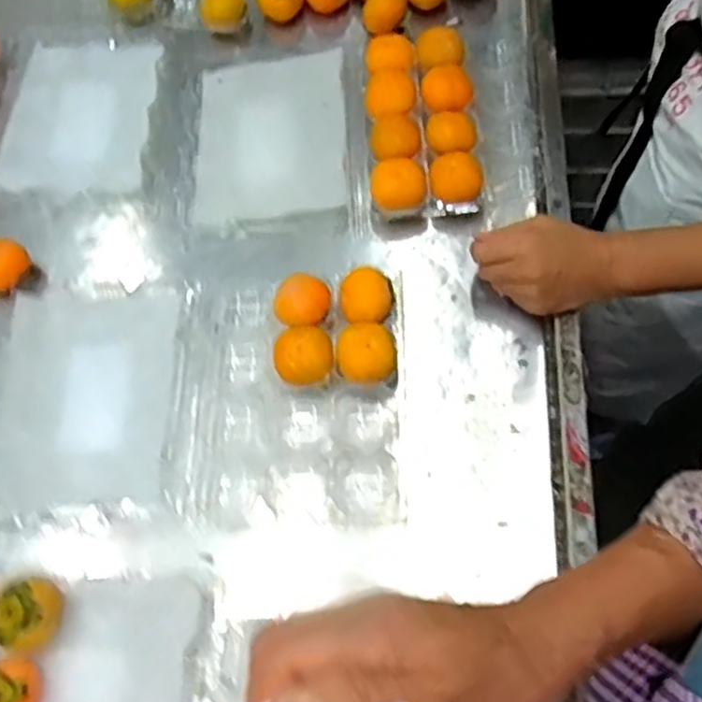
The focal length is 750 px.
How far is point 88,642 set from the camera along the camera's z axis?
570 millimetres

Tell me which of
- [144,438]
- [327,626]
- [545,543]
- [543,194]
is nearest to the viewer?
[327,626]

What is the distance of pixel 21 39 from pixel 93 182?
0.208 meters

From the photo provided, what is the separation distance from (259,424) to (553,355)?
0.836 feet

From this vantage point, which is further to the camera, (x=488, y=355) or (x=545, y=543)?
(x=488, y=355)

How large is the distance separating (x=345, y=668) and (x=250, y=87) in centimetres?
63.0

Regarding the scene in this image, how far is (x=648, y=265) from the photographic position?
1.899ft

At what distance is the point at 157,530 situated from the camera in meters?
0.598

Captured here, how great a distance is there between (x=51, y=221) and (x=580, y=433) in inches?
21.09

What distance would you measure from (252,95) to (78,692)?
56.3cm

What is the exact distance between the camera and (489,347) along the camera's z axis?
2.124ft

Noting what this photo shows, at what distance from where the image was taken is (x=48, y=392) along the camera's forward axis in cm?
65.9

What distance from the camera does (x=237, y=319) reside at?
0.670 metres

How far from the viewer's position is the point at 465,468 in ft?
1.992

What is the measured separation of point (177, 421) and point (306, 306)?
5.72 inches

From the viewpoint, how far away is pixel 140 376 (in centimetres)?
65.6

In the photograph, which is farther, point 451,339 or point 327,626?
point 451,339

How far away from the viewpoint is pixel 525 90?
74.5 centimetres

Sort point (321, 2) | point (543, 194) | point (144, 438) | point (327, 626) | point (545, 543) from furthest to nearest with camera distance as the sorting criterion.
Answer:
point (321, 2) → point (543, 194) → point (144, 438) → point (545, 543) → point (327, 626)

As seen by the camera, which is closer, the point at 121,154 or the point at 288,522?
the point at 288,522

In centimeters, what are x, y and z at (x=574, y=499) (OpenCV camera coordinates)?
(17.0, 11.3, 56.1)

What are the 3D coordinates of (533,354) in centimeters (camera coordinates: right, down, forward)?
(15.7, 0.3, 63.7)

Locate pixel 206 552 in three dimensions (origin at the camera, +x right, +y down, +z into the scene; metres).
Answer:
(-0.112, 0.157, 0.590)
